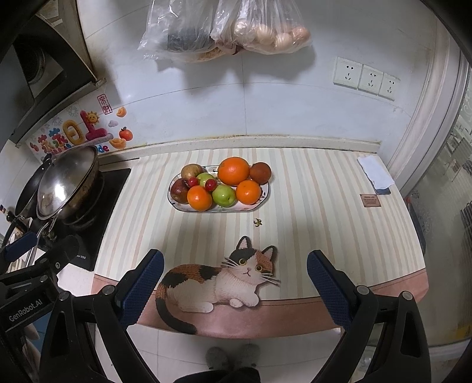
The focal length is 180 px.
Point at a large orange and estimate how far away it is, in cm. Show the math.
Pixel: (234, 171)
Opposite edges: (225, 158), (240, 182)
Apparent size = √((240 - 225)² + (182 - 158)²) = 28 px
Real size ≈ 7.2 cm
Depth = focal length · real size / apparent size = 180 · 7.2 / 28 = 46.3 cm
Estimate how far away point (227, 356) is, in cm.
78.0
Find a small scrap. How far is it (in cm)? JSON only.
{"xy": [258, 222], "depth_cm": 44.1}
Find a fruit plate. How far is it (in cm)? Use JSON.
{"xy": [217, 209], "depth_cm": 46.6}
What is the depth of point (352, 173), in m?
0.511
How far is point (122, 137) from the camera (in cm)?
57.7
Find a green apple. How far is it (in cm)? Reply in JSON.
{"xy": [224, 195], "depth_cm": 43.0}
